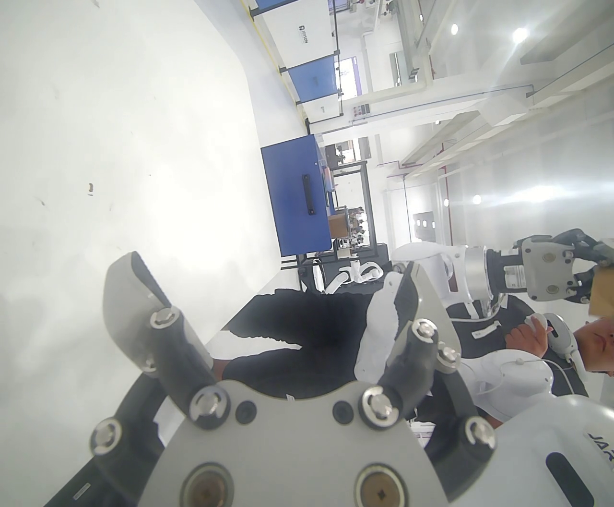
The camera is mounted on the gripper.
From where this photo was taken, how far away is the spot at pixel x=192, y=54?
about 38 centimetres
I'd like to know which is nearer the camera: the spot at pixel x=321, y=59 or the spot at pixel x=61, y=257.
the spot at pixel x=61, y=257
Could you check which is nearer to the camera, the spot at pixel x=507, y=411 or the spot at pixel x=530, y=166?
the spot at pixel x=507, y=411
